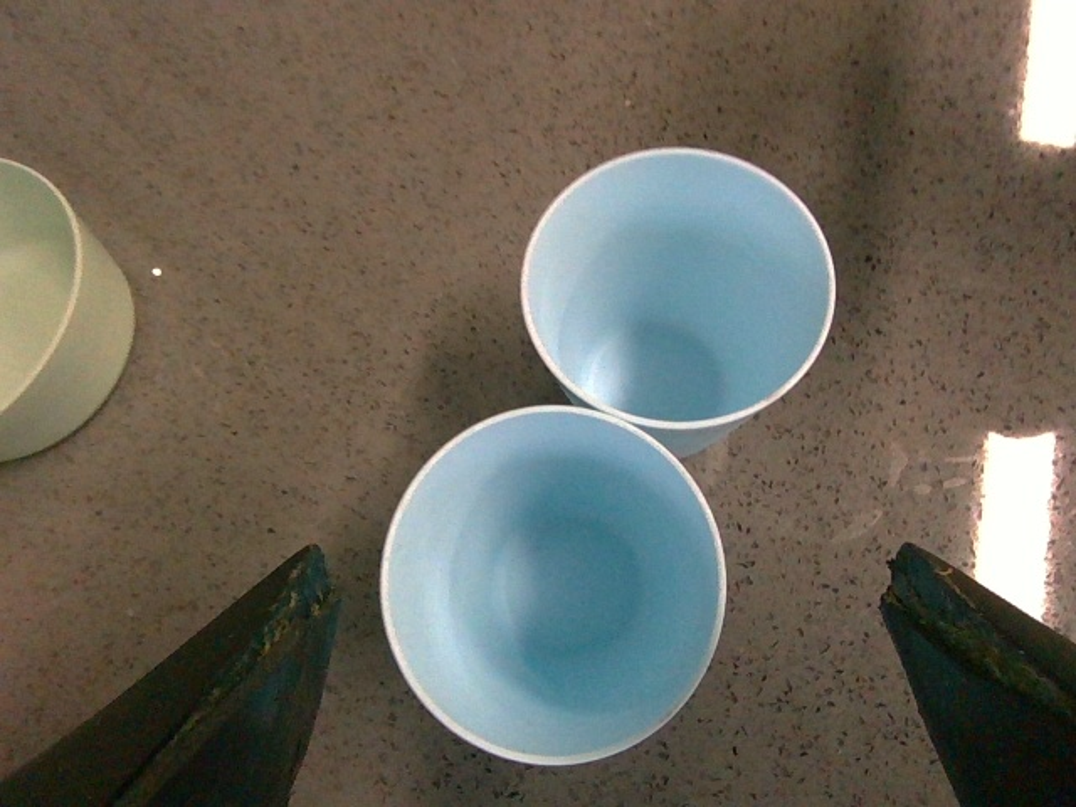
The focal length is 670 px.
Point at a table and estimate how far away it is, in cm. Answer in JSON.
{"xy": [338, 137], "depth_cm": 28.8}
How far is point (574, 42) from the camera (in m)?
0.290
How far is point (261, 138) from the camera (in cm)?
29.2
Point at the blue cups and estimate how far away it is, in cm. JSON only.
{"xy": [555, 580], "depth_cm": 22.5}
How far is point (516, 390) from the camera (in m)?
0.246
